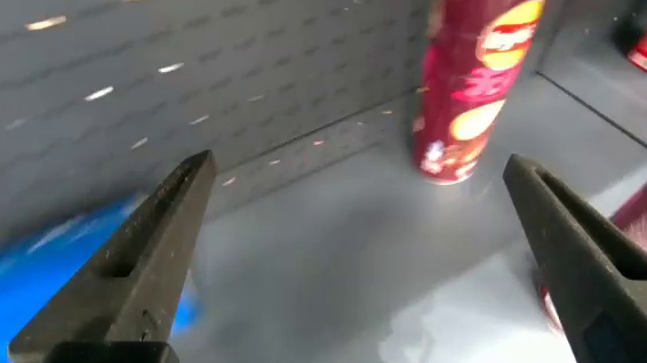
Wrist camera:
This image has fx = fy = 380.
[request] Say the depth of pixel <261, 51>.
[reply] Approx. 10.3 inches.
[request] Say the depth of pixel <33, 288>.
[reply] Approx. 9.9 inches.
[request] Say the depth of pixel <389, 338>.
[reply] Approx. 11.4 inches.
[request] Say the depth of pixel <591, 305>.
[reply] Approx. 3.2 inches.
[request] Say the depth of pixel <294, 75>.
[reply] Approx. 11.5 inches.
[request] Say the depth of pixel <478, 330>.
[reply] Approx. 11.3 inches.
